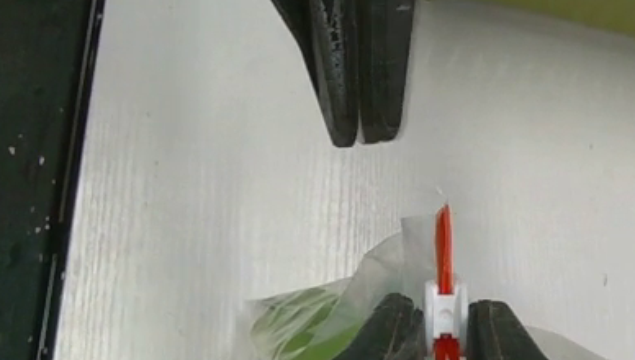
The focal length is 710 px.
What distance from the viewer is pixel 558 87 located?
454 mm

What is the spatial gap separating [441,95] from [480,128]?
0.105 ft

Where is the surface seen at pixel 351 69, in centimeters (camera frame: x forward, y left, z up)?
(15.5, -0.8, 2.4)

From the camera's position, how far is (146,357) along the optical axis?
0.37 m

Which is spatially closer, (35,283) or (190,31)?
(35,283)

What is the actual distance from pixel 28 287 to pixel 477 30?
0.30m

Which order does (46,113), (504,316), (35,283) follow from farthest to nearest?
(46,113)
(35,283)
(504,316)

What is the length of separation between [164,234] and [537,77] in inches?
9.91

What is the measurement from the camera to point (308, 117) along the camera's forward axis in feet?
1.40

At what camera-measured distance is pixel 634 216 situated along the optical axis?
0.42 metres

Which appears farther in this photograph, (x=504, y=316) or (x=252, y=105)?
(x=252, y=105)

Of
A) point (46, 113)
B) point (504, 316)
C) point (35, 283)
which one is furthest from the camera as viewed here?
point (46, 113)

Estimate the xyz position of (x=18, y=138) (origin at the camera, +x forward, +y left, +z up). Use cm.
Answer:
(40.6, 15.2, 2.1)

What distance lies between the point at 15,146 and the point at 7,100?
27 mm

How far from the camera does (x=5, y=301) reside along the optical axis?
1.229 feet

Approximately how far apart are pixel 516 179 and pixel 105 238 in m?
0.23

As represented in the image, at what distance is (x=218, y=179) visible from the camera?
1.340 feet

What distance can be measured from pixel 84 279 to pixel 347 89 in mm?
267

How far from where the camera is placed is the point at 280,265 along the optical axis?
0.39 meters

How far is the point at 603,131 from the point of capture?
44.5cm

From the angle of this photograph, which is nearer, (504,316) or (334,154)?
(504,316)

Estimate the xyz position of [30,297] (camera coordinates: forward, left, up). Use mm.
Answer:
(377, 138, -58)

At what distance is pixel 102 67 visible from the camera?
427mm
